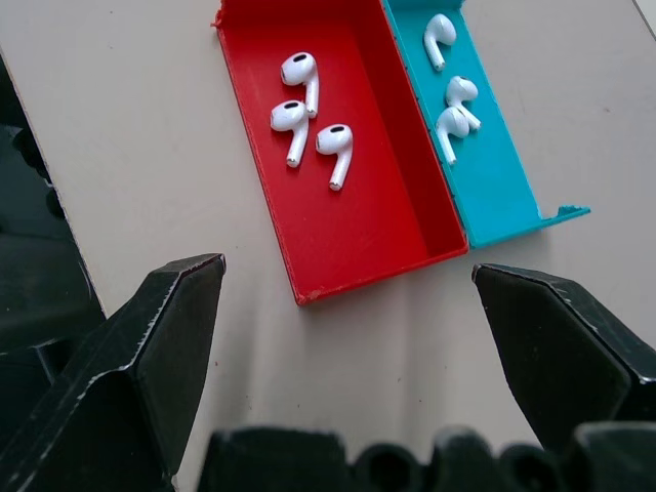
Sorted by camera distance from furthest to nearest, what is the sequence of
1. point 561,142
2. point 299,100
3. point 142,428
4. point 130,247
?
point 561,142 > point 299,100 > point 130,247 > point 142,428

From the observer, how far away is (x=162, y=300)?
0.068 metres

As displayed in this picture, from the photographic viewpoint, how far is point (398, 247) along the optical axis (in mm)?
195

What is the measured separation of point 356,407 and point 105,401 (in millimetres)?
137

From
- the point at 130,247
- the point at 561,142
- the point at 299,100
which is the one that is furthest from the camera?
the point at 561,142

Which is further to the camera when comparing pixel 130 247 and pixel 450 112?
pixel 450 112

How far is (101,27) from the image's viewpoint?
18.8 centimetres

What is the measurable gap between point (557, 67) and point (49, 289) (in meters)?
0.409

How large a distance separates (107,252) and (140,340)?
12.2cm

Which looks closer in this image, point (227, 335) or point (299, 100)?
point (227, 335)

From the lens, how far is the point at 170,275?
7.5 cm

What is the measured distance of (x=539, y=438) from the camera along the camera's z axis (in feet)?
0.255

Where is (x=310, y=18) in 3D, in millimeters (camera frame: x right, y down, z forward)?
(-7, -117, 209)

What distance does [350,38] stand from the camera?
216 millimetres

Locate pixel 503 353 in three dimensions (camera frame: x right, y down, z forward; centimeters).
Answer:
(4.1, 2.5, 9.2)

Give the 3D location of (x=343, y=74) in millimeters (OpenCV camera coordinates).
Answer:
(11, -89, 211)

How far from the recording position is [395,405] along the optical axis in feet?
0.592

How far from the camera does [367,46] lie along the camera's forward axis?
0.208 meters

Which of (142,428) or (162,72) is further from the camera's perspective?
(162,72)

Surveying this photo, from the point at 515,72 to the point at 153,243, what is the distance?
0.231 meters

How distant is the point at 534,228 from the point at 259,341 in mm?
142

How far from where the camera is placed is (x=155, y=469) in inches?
2.55

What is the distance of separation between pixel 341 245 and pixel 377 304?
0.033 metres
